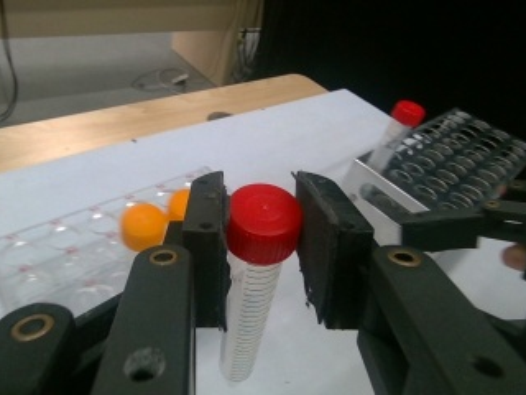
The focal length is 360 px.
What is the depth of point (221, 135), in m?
0.44
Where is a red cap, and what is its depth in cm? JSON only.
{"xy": [263, 231], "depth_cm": 9.3}
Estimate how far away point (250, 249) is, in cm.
9.5
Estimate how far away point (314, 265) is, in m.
0.09
